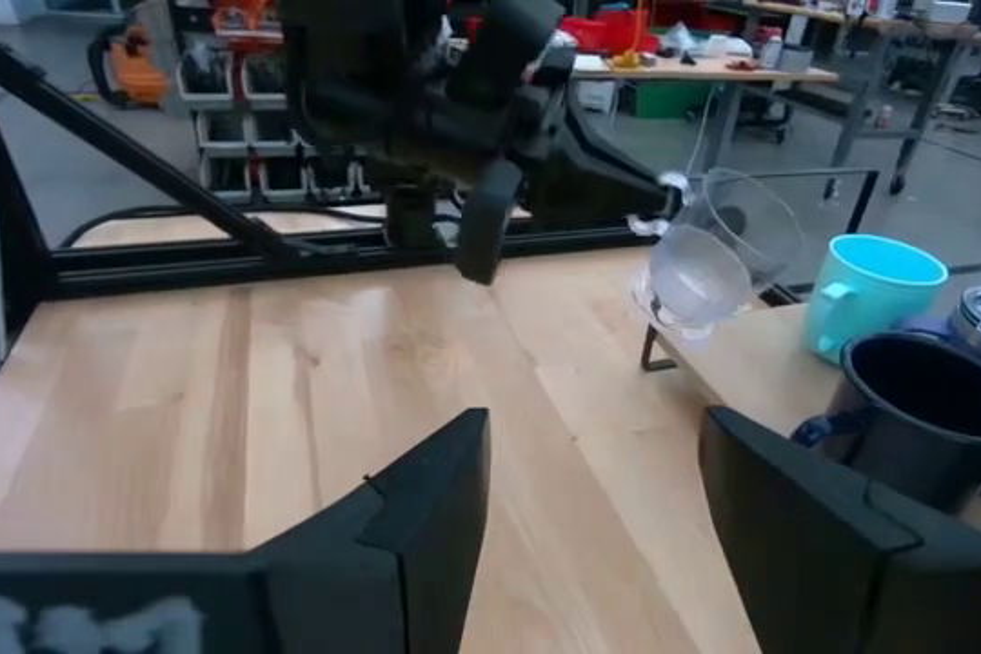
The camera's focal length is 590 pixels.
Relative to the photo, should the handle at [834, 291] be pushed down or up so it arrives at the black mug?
down
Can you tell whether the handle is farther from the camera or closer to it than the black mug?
farther
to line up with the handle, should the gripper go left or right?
right
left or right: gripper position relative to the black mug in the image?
left
